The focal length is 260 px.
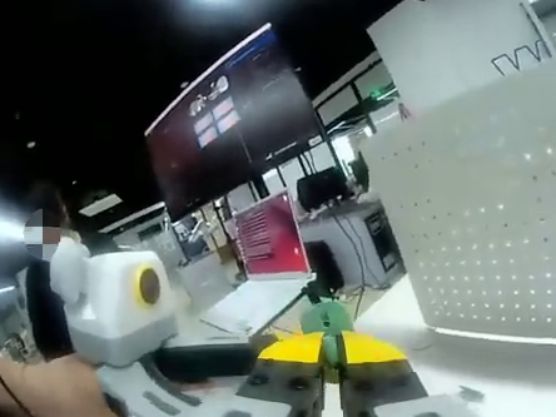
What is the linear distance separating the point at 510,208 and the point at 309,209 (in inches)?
114.12

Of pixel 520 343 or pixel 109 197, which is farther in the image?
pixel 109 197

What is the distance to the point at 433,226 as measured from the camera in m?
0.328

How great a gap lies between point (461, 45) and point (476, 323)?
2734 millimetres

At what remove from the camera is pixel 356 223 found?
2.473 meters

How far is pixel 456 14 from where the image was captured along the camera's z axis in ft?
5.425

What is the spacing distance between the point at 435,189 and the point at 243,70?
1.804 ft

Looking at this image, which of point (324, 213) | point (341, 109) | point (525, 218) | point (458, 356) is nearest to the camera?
point (525, 218)

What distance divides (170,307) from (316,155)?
5343mm

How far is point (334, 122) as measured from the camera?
453.0 cm

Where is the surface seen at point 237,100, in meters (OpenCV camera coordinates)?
(-0.114, -0.277, 0.647)

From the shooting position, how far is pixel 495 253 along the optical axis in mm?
251

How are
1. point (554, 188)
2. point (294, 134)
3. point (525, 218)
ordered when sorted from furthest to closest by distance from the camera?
point (294, 134) > point (525, 218) > point (554, 188)

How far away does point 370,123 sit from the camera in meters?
3.897

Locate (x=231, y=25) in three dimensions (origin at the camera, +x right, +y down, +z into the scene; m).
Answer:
(-0.523, -1.683, 2.027)

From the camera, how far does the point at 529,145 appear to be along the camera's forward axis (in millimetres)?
175

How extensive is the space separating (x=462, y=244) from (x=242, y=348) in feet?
1.003

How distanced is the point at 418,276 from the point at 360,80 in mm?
4096

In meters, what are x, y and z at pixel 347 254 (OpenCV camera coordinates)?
(0.695, 0.473, 2.591)

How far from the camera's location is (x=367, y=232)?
7.940ft

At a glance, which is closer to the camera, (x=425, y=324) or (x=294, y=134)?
(x=425, y=324)

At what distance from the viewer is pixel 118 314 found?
0.388 ft

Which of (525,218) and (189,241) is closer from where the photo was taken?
(525,218)
